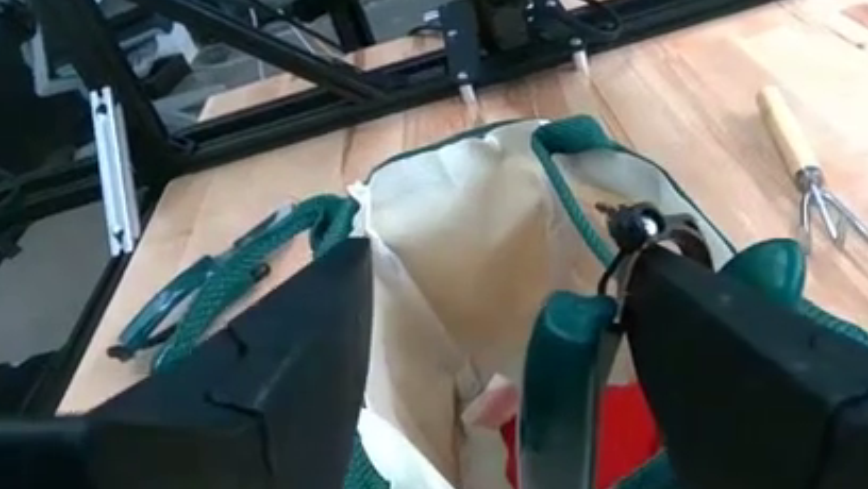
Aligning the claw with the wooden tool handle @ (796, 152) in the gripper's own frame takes 20.8 cm right and 9.7 cm down.
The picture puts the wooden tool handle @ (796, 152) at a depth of 42.7 cm.
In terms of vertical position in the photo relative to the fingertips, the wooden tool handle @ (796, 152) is further up.
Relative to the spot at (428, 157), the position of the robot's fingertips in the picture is lower.
